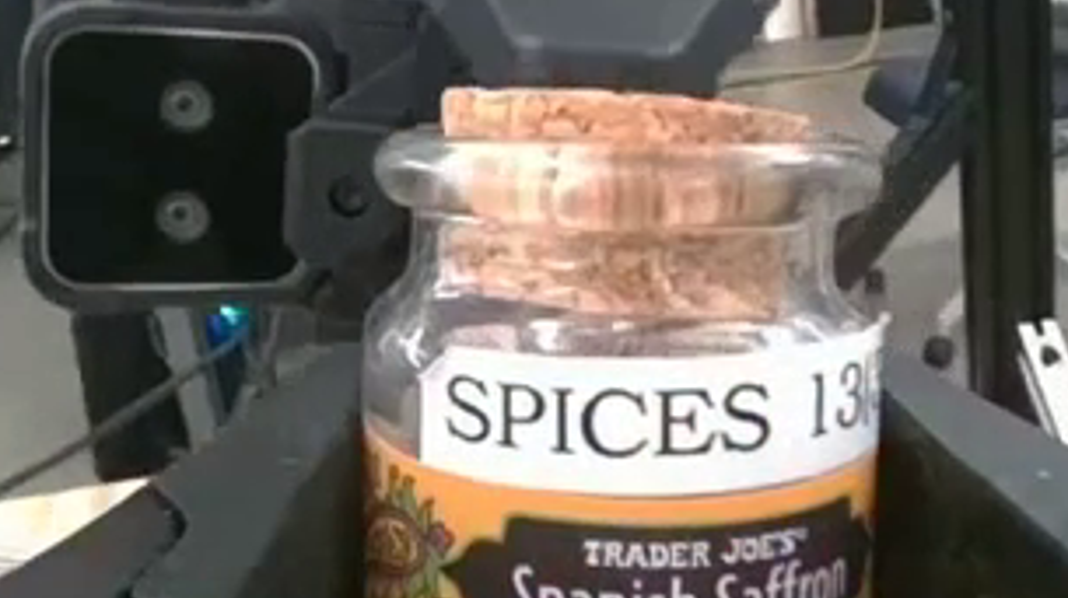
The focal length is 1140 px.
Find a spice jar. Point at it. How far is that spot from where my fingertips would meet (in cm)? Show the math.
Where the fingertips would meet: at (613, 398), depth ≈ 11.0 cm
Spice jar: at (628, 449), depth ≈ 7.2 cm
Forward = object depth − fingertip depth = 7.2 − 11.0 = -3.8 cm
Right of the fingertips ≈ -0.2 cm
Down from the fingertips ≈ -0.3 cm
Straight-line distance = √(forward² + right² + down²) = √((-3.8)² + (-0.2)² + (-0.3)²) = 3.8 cm
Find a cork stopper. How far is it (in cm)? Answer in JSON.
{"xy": [628, 117], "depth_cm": 7.6}
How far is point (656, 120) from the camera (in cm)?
7.7
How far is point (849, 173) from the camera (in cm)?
7.8
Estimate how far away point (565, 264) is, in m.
0.074
